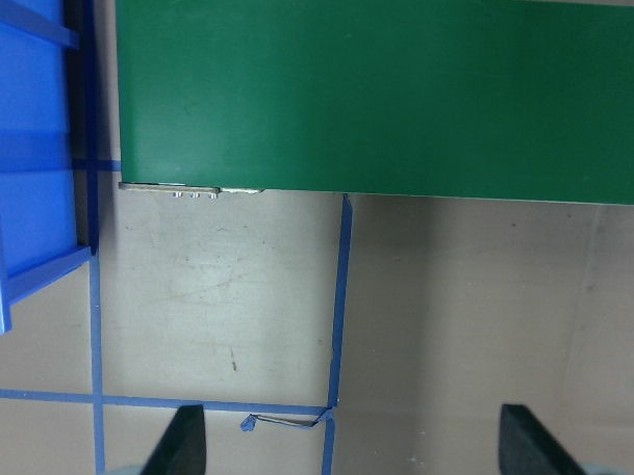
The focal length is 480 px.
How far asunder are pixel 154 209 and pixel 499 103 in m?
0.32

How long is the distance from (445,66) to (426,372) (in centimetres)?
29.5

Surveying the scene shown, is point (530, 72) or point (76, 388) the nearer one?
point (530, 72)

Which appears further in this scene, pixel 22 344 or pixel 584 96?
pixel 22 344

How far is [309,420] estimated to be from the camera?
1.637ft

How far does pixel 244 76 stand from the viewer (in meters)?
0.37

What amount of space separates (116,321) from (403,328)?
285 millimetres

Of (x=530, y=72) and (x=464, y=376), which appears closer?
(x=530, y=72)

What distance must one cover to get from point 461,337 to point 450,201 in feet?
0.45

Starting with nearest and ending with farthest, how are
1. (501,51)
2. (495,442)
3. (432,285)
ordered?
(501,51) < (432,285) < (495,442)

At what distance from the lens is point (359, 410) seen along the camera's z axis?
1.631 ft

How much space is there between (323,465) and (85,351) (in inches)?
10.67

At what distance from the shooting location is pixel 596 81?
37.1 cm

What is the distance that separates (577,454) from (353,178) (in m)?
0.39

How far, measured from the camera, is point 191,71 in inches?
14.40

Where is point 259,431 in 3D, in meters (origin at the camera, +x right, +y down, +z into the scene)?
(-0.060, 0.203, 0.502)

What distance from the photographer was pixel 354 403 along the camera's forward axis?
496 millimetres

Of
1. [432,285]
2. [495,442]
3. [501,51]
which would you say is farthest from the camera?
[495,442]

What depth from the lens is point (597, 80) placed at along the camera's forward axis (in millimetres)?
371

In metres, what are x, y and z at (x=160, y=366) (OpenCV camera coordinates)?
(-0.158, 0.130, 0.487)

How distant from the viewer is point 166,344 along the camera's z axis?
1.585ft

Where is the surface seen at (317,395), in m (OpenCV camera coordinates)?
(0.000, 0.162, 0.494)

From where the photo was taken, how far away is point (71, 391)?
49.2 cm
